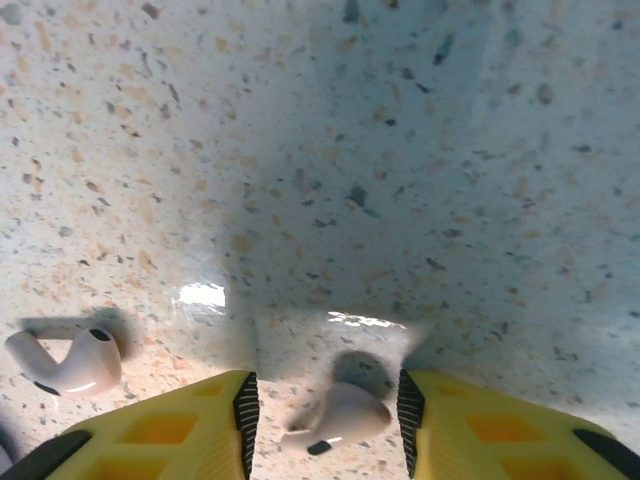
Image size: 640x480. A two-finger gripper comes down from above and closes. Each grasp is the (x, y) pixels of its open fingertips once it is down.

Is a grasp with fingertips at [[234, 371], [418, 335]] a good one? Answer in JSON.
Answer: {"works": false, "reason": "misses"}

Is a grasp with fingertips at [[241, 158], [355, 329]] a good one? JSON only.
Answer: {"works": false, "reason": "misses"}

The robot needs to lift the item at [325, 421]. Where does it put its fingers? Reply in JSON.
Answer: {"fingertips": [[271, 426], [442, 390]]}

